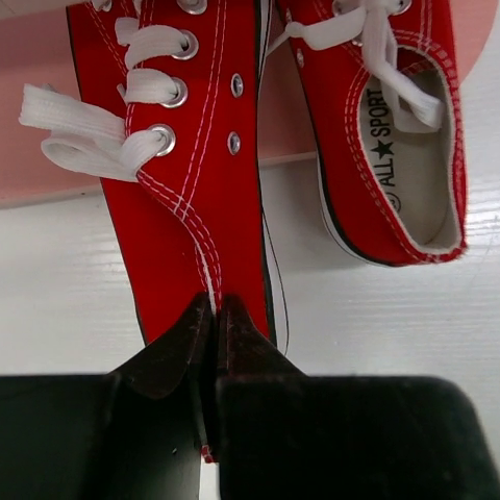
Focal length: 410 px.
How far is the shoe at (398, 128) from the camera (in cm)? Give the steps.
True size ≈ 5.8 cm
Endpoints: (315, 135), (462, 123)
Size in the image = √((462 - 315)² + (135 - 123)²) = 147 px
Depth = focal length × true size / size in the image = 410 × 5.8 / 147 = 16.2 cm
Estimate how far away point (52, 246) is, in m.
0.268
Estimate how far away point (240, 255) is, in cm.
14.7
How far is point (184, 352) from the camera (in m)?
0.090
